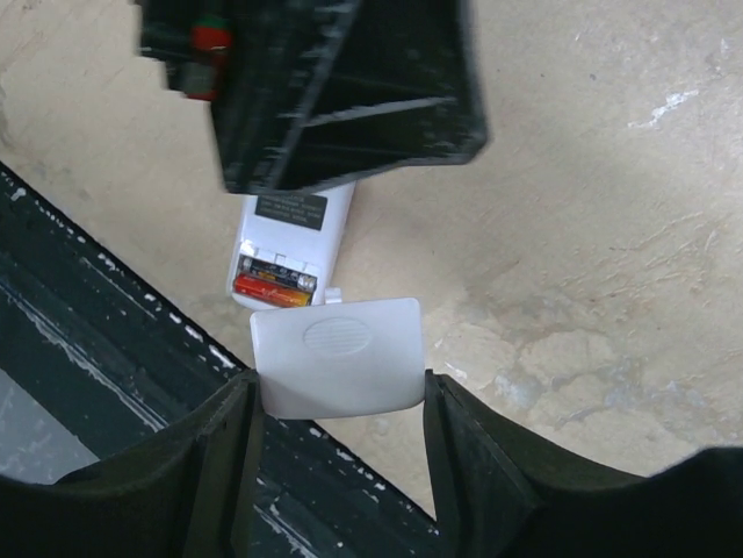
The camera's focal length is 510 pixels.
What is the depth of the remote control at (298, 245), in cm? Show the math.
Physical span ≈ 5.5 cm
Edges: (236, 238), (337, 251)
Span in pixels = √((337 - 236)² + (251 - 238)²) = 102 px
Distance from the camera = focal length · physical span / span in pixels = 510 · 5.5 / 102 = 27.5 cm
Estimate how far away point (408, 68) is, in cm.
12.1
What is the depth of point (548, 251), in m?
0.244
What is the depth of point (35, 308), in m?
0.318
